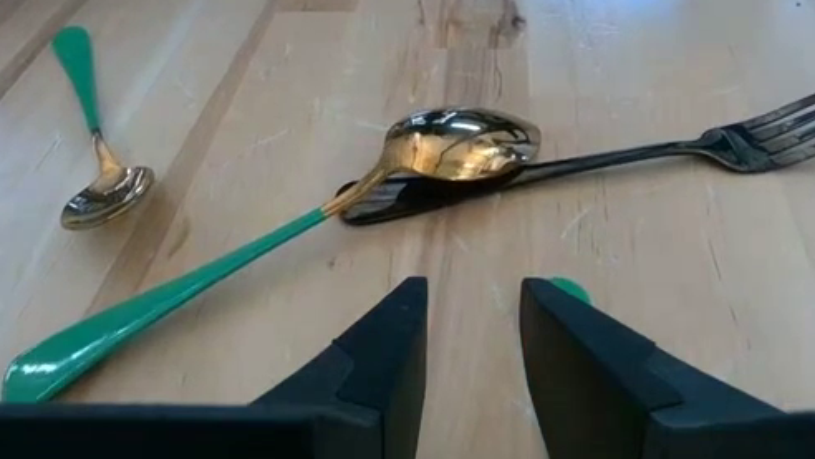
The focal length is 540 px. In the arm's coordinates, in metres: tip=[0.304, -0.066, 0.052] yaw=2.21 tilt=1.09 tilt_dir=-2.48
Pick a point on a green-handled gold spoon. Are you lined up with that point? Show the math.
Green-handled gold spoon: at (448, 148)
Going straight down, the gripper lands at: (460, 411)
Offset right in the image ≈ 0.001 m
Offset up in the image ≈ 0.088 m
Image right, in the arm's axes = (cos(yaw), sin(yaw)) = (cos(2.21), sin(2.21)) = (-0.597, 0.803)
Image up, in the arm's axes = (-sin(yaw), cos(yaw)) = (-0.803, -0.597)
Move = offset right × image right + offset up × image up = 0.001 × (-0.597, 0.803) + 0.088 × (-0.803, -0.597) = (-0.071, -0.052) m
Goal = tip + move = (0.304, -0.066) + (-0.071, -0.052) = (0.233, -0.118) m
Distance to move = √((-0.071)² + (-0.052)²) = 0.088 m
Lined up (within 0.02 m)? 0.088 ≥ 0.02, so no
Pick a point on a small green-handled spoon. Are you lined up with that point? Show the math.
Small green-handled spoon: at (100, 188)
Going straight down, the gripper lands at: (460, 411)
Offset right in the image ≈ -0.136 m
Offset up in the image ≈ 0.090 m
Image right, in the arm's axes = (cos(yaw), sin(yaw)) = (cos(2.21), sin(2.21)) = (-0.597, 0.803)
Image up, in the arm's axes = (-sin(yaw), cos(yaw)) = (-0.803, -0.597)
Move = offset right × image right + offset up × image up = -0.136 × (-0.597, 0.803) + 0.090 × (-0.803, -0.597) = (0.009, -0.163) m
Goal = tip + move = (0.304, -0.066) + (0.009, -0.163) = (0.313, -0.229) m
Distance to move = √(0.009² + (-0.163)²) = 0.163 m
Lined up (within 0.02 m)? 0.163 ≥ 0.02, so no
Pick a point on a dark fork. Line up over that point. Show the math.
Dark fork: at (739, 138)
Going straight down, the gripper lands at: (460, 411)
Offset right in the image ≈ 0.111 m
Offset up in the image ≈ 0.096 m
Image right, in the arm's axes = (cos(yaw), sin(yaw)) = (cos(2.21), sin(2.21)) = (-0.597, 0.803)
Image up, in the arm's axes = (-sin(yaw), cos(yaw)) = (-0.803, -0.597)
Move = offset right × image right + offset up × image up = 0.111 × (-0.597, 0.803) + 0.096 × (-0.803, -0.597) = (-0.143, 0.032) m
Goal = tip + move = (0.304, -0.066) + (-0.143, 0.032) = (0.161, -0.034) m
Distance to move = √((-0.143)² + 0.032²) = 0.147 m
Lined up to begin with (within 0.02 m)? 0.147 ≥ 0.02, so no
